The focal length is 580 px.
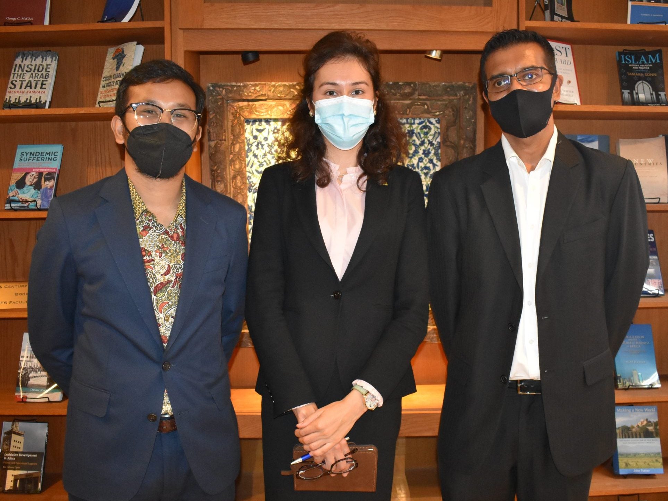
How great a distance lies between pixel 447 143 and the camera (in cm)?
299

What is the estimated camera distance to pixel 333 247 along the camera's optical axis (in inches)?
70.9

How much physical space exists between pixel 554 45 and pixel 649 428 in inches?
79.6

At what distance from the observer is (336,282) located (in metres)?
1.74

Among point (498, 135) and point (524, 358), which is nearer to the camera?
point (524, 358)

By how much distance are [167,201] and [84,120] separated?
1.65 metres

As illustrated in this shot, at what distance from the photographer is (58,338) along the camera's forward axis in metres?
1.76

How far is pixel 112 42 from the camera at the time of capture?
2.97 metres

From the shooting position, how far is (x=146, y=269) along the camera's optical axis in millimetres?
1628

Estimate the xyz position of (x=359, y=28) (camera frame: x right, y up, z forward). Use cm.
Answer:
(12, 104, 269)

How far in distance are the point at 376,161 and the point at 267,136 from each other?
1.25 m

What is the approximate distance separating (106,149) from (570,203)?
7.88ft

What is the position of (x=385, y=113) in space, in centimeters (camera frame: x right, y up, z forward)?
(18, 47, 195)

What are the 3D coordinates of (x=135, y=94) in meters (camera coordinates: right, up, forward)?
(-0.58, 0.46, 1.70)

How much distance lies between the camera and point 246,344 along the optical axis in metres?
3.07

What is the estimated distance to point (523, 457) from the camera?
1.73 meters

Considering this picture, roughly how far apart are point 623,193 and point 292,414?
1.26 m

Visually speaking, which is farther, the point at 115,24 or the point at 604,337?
the point at 115,24

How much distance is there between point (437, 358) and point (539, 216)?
58.1 inches

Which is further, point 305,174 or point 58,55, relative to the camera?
point 58,55

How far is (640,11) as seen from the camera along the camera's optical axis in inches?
116
